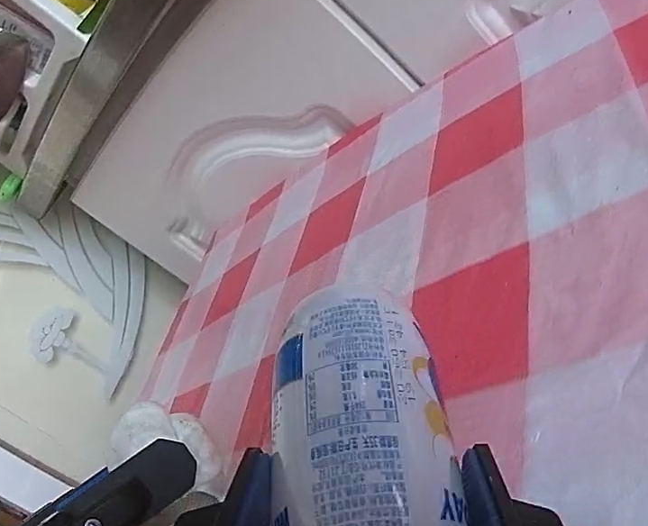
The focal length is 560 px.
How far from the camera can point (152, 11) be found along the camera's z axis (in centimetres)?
34.4

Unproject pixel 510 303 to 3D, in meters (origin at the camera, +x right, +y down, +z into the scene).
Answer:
(0.062, 0.013, 0.176)

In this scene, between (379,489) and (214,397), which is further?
(214,397)

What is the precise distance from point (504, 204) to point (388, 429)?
134 mm

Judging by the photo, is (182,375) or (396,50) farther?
(182,375)

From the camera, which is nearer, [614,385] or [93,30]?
[614,385]

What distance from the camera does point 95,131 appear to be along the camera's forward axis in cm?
47.4

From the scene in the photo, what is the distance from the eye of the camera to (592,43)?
0.746 ft

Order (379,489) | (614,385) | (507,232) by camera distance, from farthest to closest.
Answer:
(507,232)
(614,385)
(379,489)

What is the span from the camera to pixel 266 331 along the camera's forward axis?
31.4cm

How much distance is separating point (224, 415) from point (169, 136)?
0.906 ft

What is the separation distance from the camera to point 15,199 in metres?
0.59

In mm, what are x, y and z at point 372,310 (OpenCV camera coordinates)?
(12, 11, 132)

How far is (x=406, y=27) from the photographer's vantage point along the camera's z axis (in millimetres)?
330

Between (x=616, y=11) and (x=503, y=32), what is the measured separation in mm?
90

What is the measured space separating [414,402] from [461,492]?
0.070ft

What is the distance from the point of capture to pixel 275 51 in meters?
0.37

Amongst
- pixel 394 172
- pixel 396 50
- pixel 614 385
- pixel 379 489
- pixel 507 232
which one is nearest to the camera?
pixel 379 489

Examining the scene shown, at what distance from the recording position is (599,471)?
11.5 centimetres

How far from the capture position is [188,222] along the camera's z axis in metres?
0.56

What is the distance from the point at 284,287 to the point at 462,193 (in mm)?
132

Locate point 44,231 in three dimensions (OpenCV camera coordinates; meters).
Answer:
(-0.354, -0.046, 0.637)

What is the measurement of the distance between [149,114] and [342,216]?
23.4 centimetres
